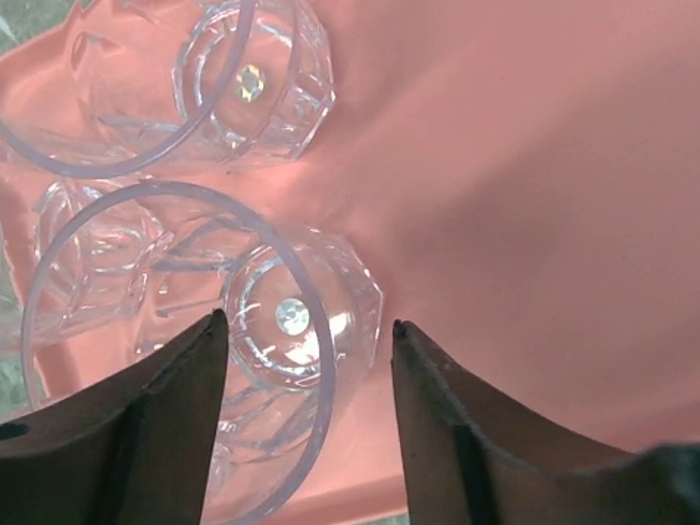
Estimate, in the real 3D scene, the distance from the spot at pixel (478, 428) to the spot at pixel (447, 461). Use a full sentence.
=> A straight line from the spot at pixel (478, 428) to the spot at pixel (447, 461) would be 0.7 centimeters long.
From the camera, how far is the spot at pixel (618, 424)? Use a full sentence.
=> From the lens, the spot at pixel (618, 424) is about 18.7 centimeters away.
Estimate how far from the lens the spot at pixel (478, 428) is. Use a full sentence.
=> The depth of the spot at pixel (478, 428) is 7.9 centimeters.
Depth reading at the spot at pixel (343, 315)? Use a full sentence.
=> Measured from the camera, the spot at pixel (343, 315) is 20.4 centimeters away.
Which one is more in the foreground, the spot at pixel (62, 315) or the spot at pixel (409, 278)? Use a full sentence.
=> Of the spot at pixel (62, 315) and the spot at pixel (409, 278), the lower depth value goes to the spot at pixel (409, 278).
